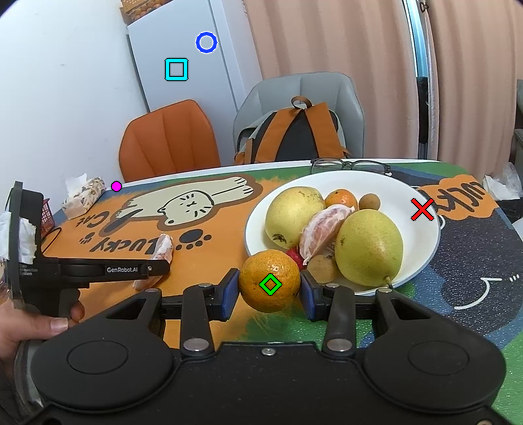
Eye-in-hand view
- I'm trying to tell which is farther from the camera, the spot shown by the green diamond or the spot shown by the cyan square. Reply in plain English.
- Between the spot shown by the green diamond and the spot shown by the cyan square, the more distant from the lens is the spot shown by the cyan square.
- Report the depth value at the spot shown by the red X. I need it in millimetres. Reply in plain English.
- The depth of the spot shown by the red X is 230 mm.
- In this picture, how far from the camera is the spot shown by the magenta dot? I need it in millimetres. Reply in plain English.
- The estimated depth of the spot shown by the magenta dot from the camera is 644 mm.
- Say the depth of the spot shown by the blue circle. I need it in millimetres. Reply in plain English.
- The spot shown by the blue circle lies at roughly 861 mm from the camera.
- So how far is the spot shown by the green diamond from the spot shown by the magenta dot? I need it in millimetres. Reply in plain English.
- Straight-line distance, the spot shown by the green diamond to the spot shown by the magenta dot: 715 mm.
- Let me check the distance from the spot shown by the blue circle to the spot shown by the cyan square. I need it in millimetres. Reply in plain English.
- Straight-line distance, the spot shown by the blue circle to the spot shown by the cyan square: 198 mm.
